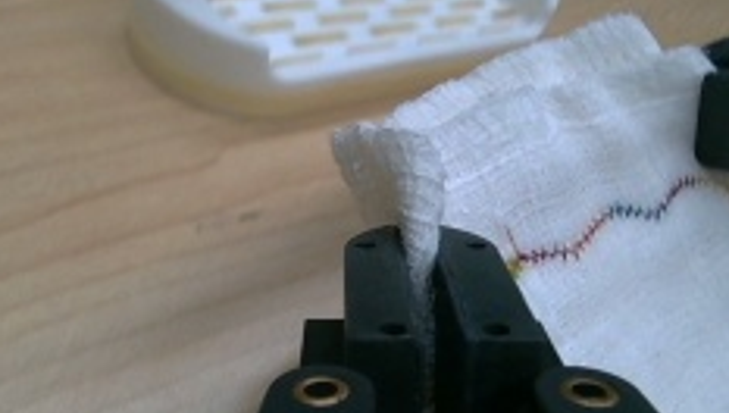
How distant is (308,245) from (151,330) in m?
0.046

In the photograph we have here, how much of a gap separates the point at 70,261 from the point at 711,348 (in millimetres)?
130

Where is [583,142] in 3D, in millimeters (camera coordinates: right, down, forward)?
(45, -13, 143)

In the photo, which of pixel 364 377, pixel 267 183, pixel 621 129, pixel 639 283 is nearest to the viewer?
pixel 364 377

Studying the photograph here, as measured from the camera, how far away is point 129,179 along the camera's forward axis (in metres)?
0.165

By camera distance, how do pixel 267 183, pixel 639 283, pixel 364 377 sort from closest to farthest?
pixel 364 377, pixel 639 283, pixel 267 183

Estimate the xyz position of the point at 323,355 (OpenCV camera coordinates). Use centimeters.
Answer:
(-0.5, 1.9, 8.4)

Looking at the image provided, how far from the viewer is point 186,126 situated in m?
0.186

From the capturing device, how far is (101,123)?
17.6 centimetres

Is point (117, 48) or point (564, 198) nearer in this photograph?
point (564, 198)

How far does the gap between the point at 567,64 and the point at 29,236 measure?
124 mm

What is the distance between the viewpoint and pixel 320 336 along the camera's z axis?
8.7 centimetres

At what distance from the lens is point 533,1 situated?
276mm

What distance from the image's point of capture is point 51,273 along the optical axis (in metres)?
0.140

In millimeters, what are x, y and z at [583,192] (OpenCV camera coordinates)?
(43, -3, 136)

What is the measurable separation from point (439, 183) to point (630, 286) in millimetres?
48

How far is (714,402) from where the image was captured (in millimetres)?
121

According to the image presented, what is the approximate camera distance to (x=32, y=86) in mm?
178

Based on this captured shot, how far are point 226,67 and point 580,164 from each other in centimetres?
9.7

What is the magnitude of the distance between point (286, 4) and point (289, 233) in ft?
0.292

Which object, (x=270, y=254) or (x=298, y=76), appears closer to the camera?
(x=270, y=254)

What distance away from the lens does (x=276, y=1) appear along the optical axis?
222mm

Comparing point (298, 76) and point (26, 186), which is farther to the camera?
point (298, 76)
